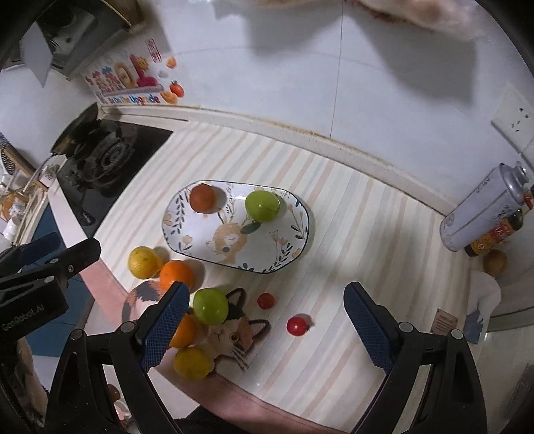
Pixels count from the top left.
1. I'm curious how wide the green apple at (263, 205) is. [mm]
approx. 61 mm
2. Could you estimate how far the patterned oval plate at (187, 240) is from the camera (mm)?
approx. 369 mm
3. Next, the distance between the yellow fruit at (144, 262) and the brown-red fruit at (203, 198). [mm]
approx. 157 mm
4. How far does the camera sit from the yellow fruit at (144, 262) (mm)?
approx. 314 mm
